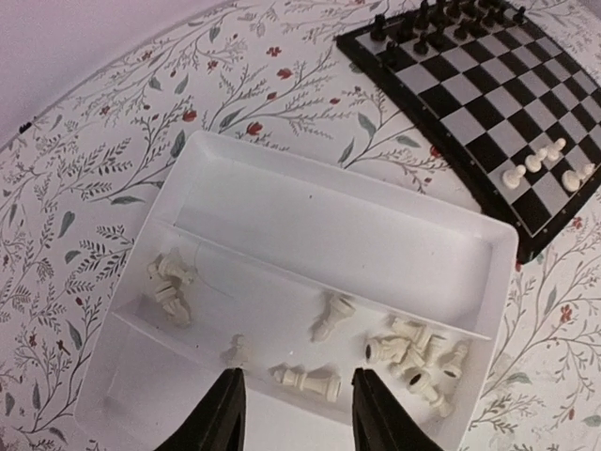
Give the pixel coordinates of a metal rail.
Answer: Not in view.
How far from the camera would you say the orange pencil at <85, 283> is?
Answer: Not in the image.
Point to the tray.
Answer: <311, 215>
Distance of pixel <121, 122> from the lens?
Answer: 312 millimetres.
